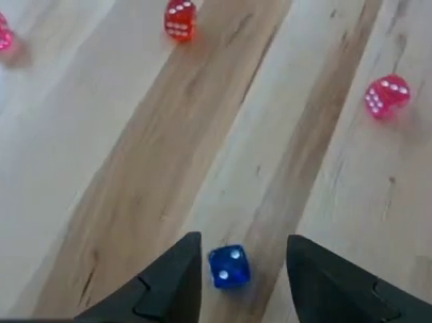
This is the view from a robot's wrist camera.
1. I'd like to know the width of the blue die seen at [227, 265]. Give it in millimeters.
14
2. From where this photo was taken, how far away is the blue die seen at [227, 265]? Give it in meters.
0.125
